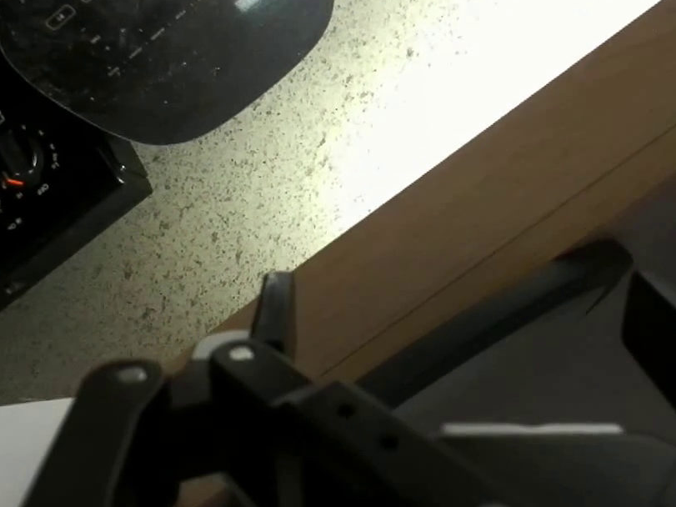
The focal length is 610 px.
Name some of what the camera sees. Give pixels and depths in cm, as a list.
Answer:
- lid (496, 320): 25.5 cm

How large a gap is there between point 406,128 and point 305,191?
0.405 feet

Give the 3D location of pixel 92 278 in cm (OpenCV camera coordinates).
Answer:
(-27.5, 2.7, 69.5)

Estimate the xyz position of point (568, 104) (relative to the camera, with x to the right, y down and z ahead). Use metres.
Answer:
(0.105, -0.068, 0.275)

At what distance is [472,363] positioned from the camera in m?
0.267

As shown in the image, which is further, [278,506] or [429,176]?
[429,176]

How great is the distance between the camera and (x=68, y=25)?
0.468 metres

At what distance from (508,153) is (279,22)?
36.0 centimetres

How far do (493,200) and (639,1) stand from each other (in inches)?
17.39

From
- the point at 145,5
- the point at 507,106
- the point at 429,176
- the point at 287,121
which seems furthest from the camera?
the point at 287,121

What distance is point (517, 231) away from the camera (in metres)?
0.272

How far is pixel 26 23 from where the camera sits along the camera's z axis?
45.1 centimetres

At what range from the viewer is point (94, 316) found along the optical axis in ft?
2.252

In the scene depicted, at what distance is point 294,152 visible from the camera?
0.650 metres

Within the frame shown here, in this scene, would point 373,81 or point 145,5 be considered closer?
point 145,5

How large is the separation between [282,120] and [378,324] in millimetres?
423

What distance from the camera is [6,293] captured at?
0.622 metres

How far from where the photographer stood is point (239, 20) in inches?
21.38
